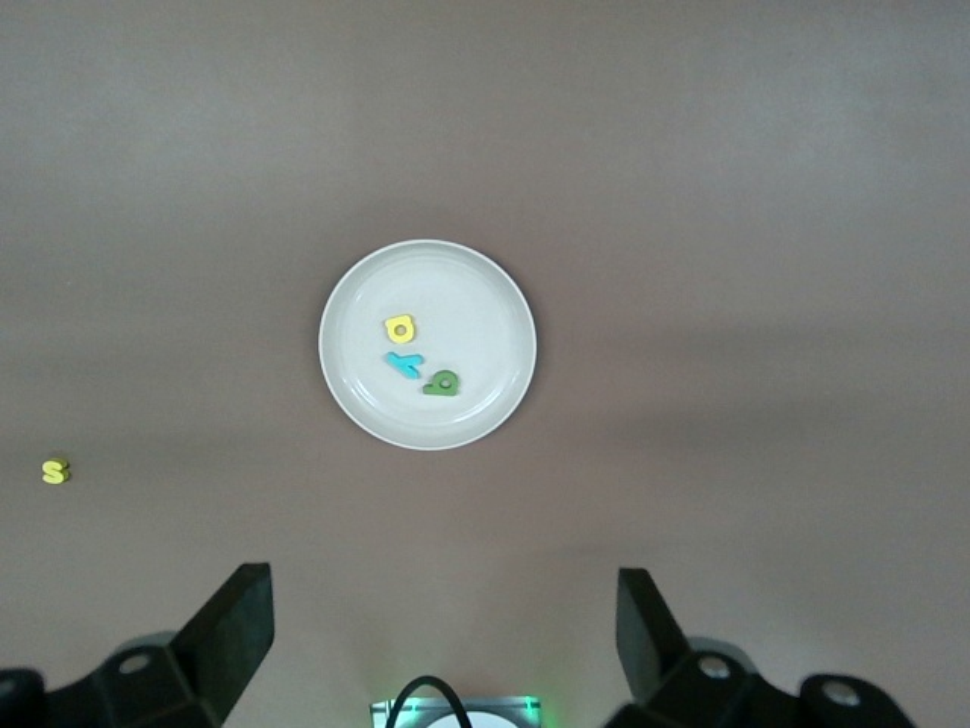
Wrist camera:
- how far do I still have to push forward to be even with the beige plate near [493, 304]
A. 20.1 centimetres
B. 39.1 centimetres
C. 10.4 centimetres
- B.
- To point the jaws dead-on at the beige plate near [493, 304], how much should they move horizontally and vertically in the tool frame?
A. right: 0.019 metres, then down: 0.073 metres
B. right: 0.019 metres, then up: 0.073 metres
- B.
